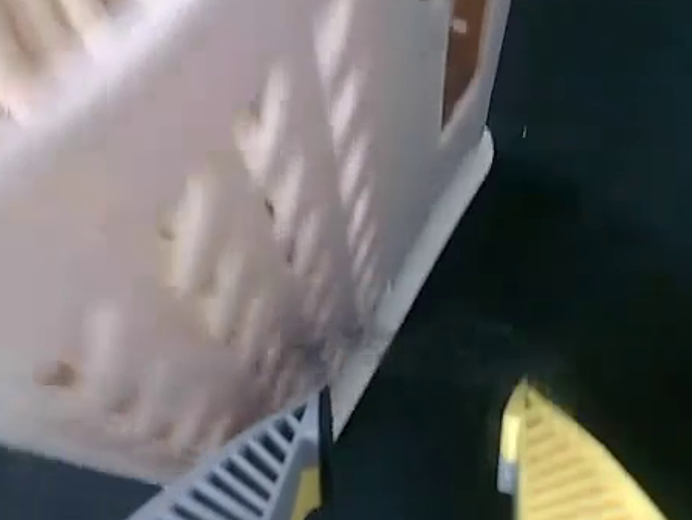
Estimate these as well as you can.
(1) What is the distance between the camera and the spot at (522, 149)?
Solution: 22.6 centimetres
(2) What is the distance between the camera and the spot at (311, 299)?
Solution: 13.6 centimetres
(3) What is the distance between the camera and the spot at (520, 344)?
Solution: 20.0 centimetres
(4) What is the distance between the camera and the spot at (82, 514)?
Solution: 19.0 centimetres
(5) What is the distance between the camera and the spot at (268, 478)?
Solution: 10.6 centimetres
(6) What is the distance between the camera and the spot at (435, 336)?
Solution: 20.3 centimetres
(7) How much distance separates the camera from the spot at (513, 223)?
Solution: 21.6 centimetres
